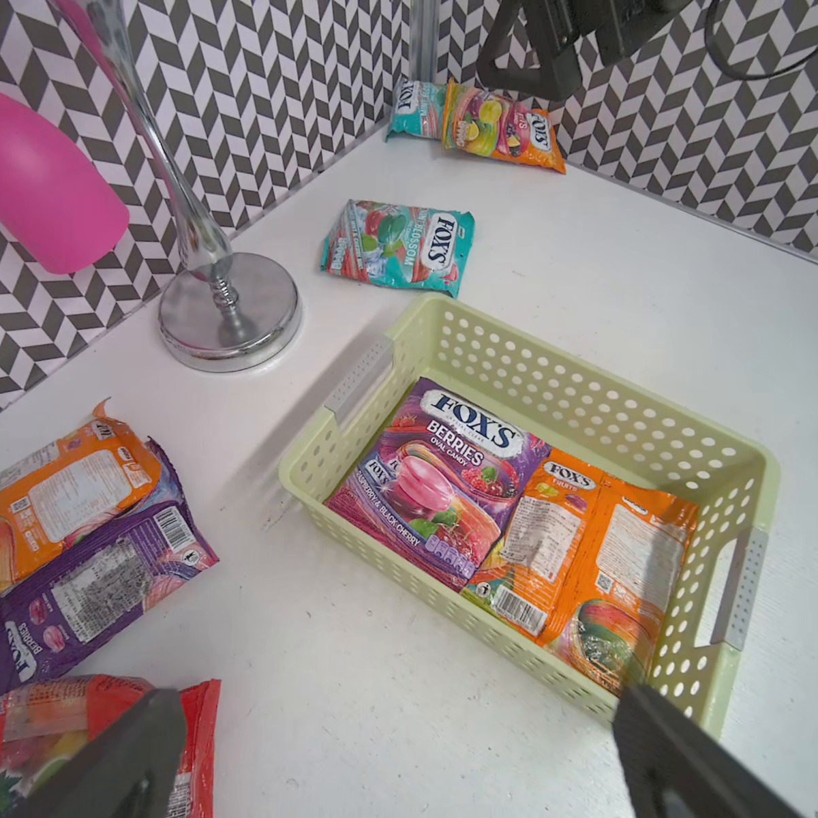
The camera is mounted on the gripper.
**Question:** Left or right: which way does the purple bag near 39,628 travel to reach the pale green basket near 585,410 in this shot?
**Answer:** Right.

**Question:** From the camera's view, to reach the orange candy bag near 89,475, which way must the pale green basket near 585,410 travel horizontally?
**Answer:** Left.

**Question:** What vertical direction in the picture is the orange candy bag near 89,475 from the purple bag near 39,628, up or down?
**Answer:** Up.

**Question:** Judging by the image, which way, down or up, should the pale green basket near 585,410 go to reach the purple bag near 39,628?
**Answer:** Down.

